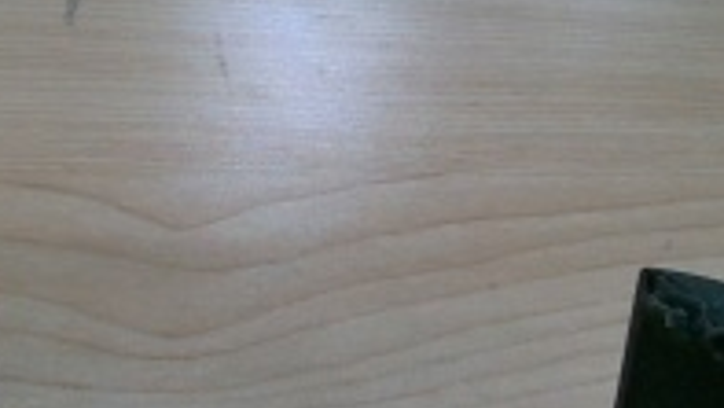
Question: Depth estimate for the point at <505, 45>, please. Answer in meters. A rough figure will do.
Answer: 0.22 m.

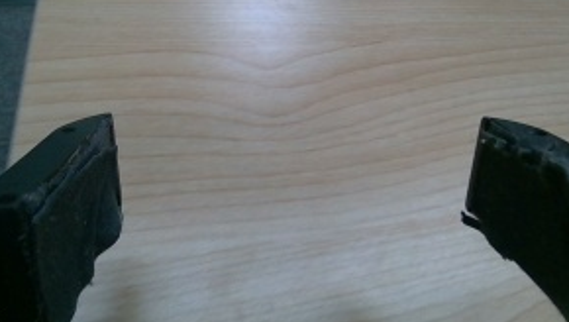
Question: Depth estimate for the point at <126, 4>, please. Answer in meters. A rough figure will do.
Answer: 0.18 m.

